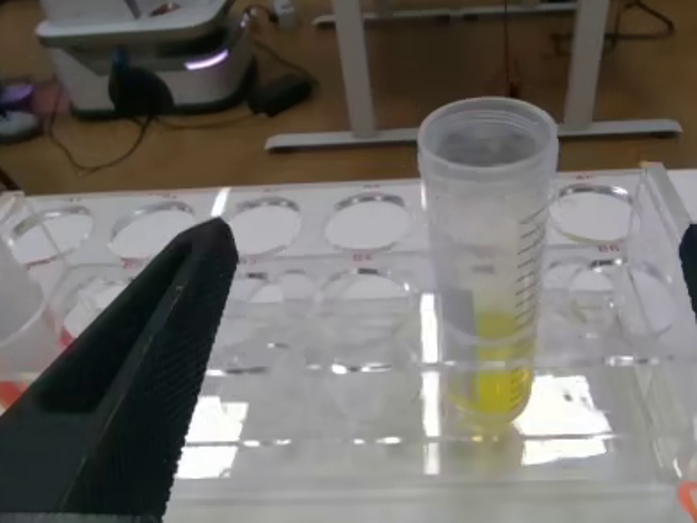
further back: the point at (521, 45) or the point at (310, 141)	point at (521, 45)
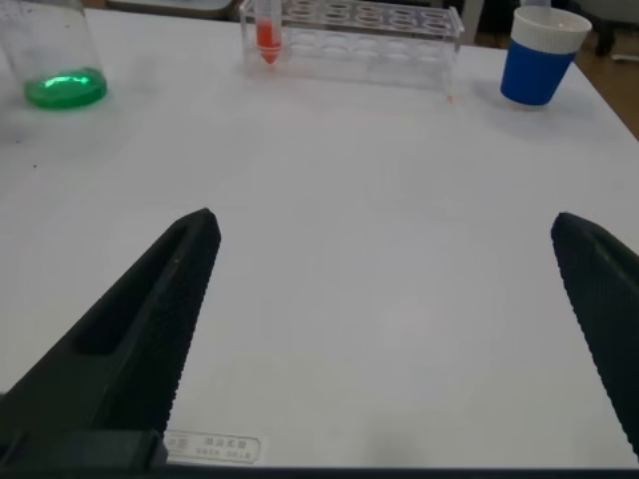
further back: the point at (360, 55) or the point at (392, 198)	point at (360, 55)
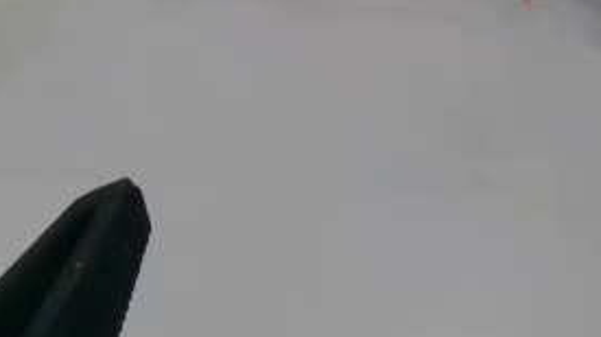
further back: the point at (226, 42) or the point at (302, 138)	point at (226, 42)
